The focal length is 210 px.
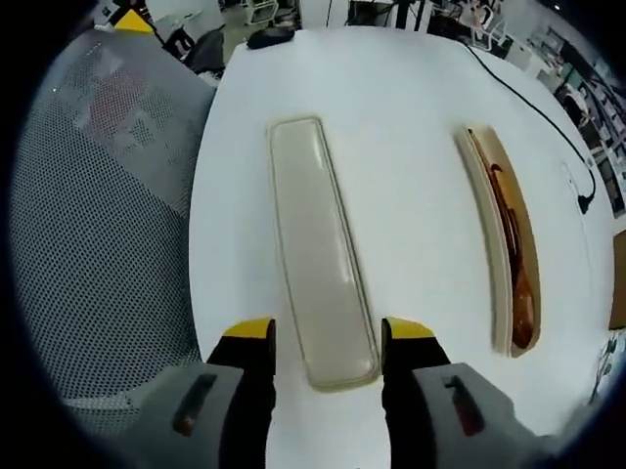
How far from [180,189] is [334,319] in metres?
0.206

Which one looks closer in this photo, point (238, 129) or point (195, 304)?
point (195, 304)

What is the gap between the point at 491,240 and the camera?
0.136m

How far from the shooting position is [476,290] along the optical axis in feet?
0.430

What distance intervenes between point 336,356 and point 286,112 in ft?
0.774

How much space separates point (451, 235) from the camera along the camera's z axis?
0.483ft

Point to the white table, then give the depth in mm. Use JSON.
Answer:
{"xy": [411, 166], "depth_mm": 169}

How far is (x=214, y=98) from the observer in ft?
0.754

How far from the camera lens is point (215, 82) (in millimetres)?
511

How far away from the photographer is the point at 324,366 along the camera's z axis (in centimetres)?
12.4

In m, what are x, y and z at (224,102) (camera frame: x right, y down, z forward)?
(-0.135, -0.174, 0.222)

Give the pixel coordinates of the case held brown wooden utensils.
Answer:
(515,256)

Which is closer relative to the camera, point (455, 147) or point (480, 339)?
point (480, 339)

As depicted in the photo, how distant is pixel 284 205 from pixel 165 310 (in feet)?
0.491

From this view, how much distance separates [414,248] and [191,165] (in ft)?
0.825

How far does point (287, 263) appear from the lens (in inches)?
5.88

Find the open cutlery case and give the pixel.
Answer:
(502, 234)

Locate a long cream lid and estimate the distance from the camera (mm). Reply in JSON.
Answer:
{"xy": [321, 249], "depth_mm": 151}

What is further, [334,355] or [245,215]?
[245,215]

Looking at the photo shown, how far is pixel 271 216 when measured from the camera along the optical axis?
0.162 meters

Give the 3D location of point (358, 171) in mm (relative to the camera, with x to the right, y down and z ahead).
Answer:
(30, -49, 170)
